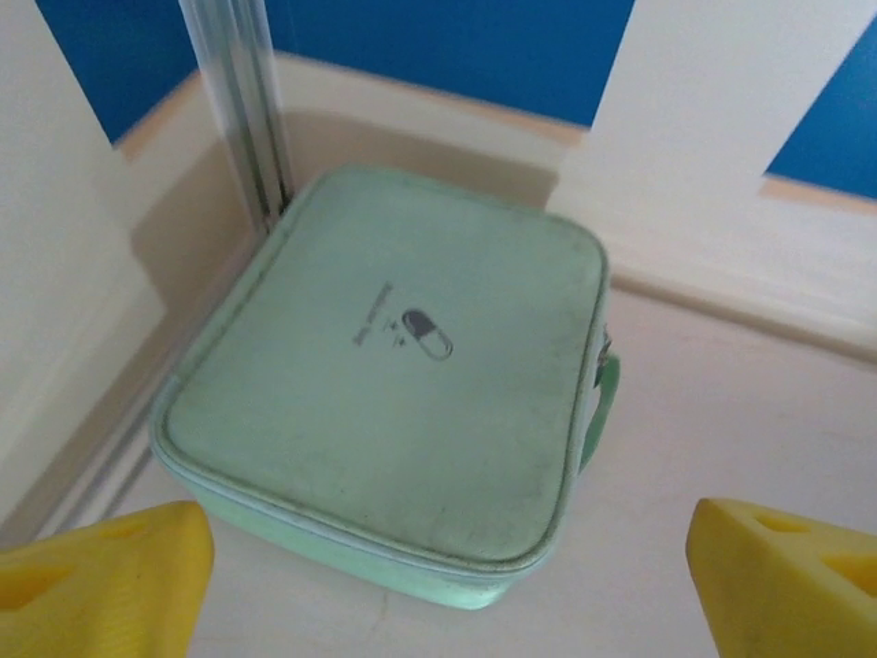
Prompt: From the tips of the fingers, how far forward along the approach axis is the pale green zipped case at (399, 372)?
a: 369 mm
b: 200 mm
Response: b

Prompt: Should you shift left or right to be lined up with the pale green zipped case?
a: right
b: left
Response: b

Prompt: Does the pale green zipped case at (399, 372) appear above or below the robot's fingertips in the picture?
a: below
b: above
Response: b

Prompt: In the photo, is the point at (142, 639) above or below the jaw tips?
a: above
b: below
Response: b

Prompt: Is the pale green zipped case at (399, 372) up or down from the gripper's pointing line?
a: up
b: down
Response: b

